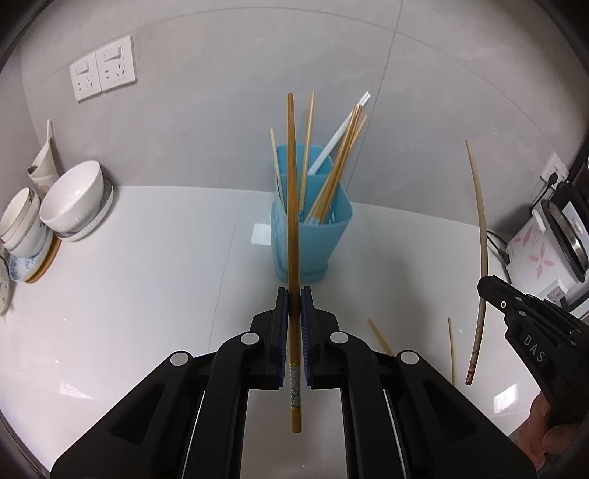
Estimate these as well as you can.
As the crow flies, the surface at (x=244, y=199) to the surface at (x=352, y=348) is 14.8 inches.
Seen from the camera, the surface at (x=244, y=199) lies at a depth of 16.2 inches.
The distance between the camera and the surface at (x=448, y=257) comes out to 15.3 inches.
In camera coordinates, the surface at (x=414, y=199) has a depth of 16.3 inches.
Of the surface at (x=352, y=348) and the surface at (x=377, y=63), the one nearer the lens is the surface at (x=352, y=348).
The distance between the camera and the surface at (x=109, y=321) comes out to 9.8 inches.
